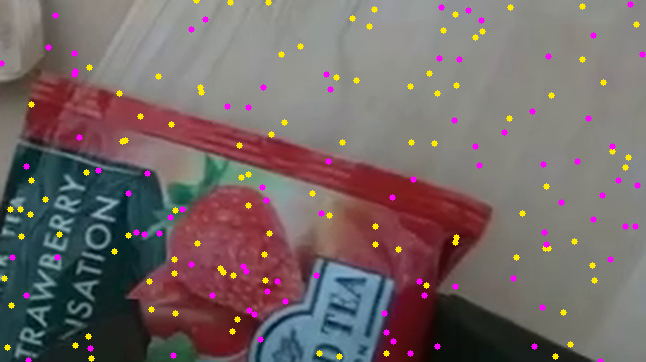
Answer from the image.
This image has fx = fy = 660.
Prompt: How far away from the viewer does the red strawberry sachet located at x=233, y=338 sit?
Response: 3.6 inches

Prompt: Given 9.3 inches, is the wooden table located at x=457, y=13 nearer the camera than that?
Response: yes

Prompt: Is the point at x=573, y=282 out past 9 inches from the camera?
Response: no

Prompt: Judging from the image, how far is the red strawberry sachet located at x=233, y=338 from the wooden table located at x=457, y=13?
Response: 2.3 inches

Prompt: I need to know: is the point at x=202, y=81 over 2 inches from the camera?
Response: yes

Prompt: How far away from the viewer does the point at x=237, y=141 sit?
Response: 3.6 inches

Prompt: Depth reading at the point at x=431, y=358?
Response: 4.0 inches

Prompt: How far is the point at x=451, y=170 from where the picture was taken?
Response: 4.0 inches

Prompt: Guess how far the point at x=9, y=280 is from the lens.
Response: 3.5 inches

